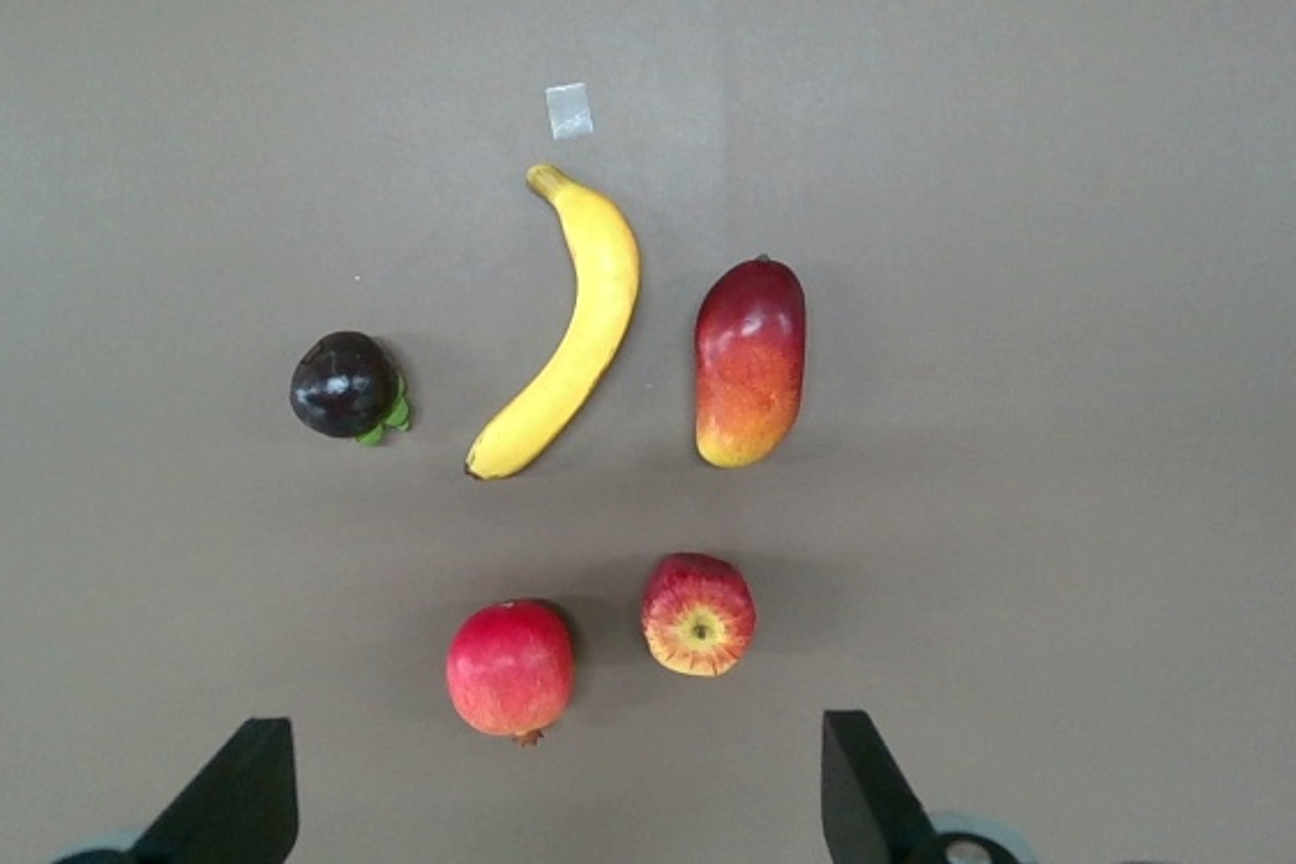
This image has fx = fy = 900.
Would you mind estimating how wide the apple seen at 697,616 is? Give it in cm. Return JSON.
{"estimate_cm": 6.5}
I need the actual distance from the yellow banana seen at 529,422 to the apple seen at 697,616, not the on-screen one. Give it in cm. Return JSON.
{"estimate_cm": 14.8}
